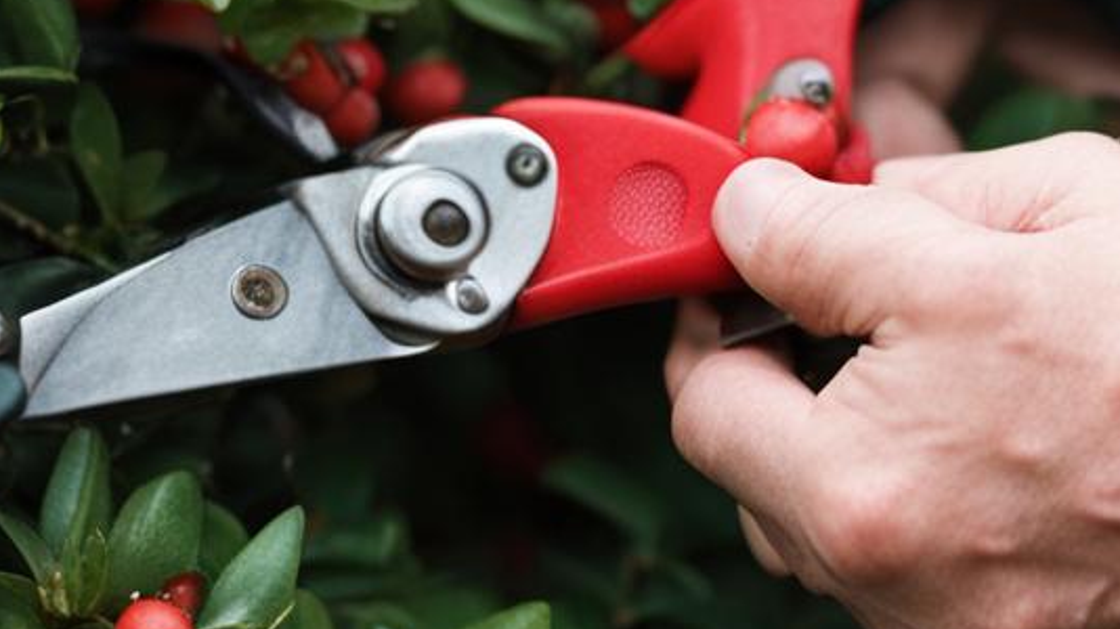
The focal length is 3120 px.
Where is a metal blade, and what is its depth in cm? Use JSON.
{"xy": [204, 321], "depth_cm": 36.9}
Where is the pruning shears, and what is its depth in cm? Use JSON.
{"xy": [428, 225], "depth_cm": 37.4}
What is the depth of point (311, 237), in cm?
37.7
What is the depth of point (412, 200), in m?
0.375
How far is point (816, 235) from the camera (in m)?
0.371
